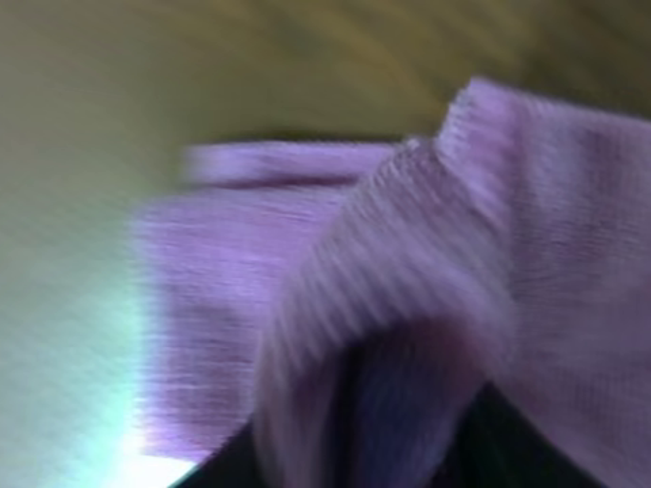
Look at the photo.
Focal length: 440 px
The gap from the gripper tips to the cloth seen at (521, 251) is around 69 mm.
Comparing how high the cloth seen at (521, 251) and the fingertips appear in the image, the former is higher.
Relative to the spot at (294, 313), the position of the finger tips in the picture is lower.
